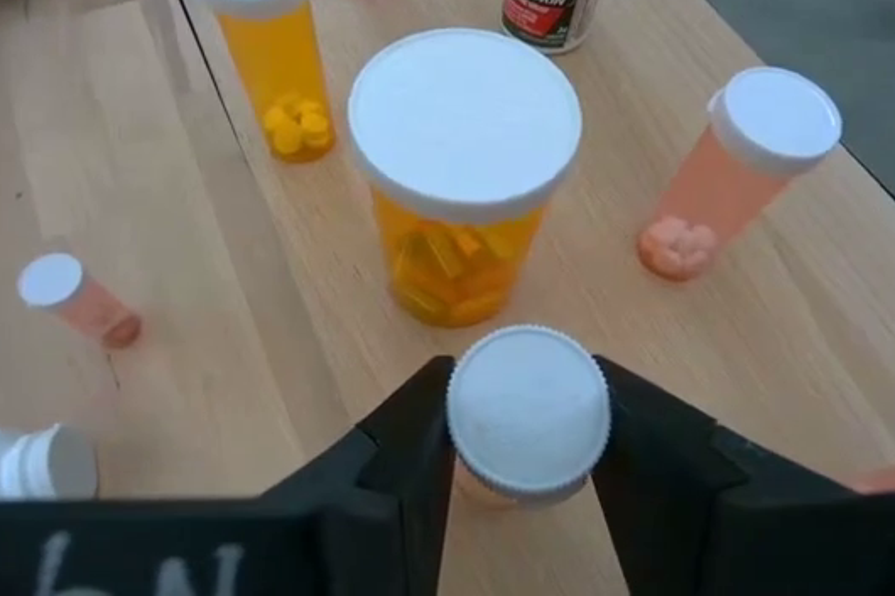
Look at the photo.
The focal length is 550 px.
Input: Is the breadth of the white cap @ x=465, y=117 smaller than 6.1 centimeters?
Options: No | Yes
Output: Yes
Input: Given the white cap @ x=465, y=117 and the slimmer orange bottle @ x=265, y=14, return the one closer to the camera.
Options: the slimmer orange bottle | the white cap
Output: the white cap
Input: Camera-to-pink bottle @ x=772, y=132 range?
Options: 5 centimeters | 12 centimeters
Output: 12 centimeters
